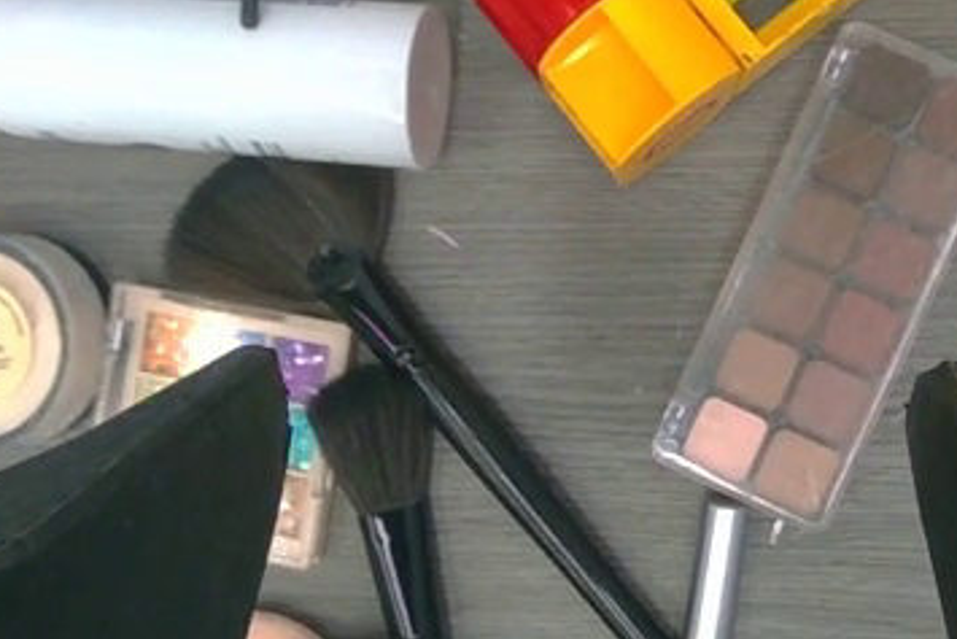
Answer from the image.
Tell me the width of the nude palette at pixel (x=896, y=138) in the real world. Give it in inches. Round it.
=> 2 in
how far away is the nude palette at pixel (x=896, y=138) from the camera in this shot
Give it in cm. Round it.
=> 31 cm
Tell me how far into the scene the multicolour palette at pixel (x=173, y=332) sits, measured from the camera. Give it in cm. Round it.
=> 34 cm
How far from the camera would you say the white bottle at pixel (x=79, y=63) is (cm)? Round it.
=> 30 cm
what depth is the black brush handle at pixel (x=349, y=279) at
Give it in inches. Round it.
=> 13 in
